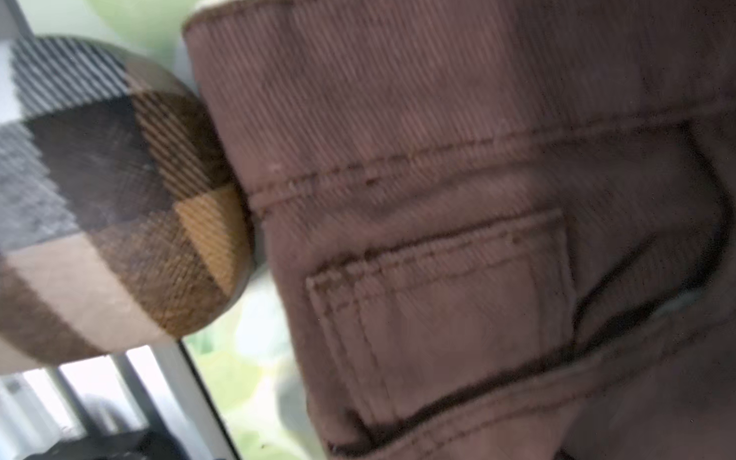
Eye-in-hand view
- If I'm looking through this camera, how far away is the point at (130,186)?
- around 70 mm
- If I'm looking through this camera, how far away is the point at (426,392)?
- around 85 mm
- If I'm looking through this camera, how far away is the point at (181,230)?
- around 73 mm
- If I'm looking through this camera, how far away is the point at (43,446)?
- around 131 mm
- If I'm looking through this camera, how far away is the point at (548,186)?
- around 76 mm
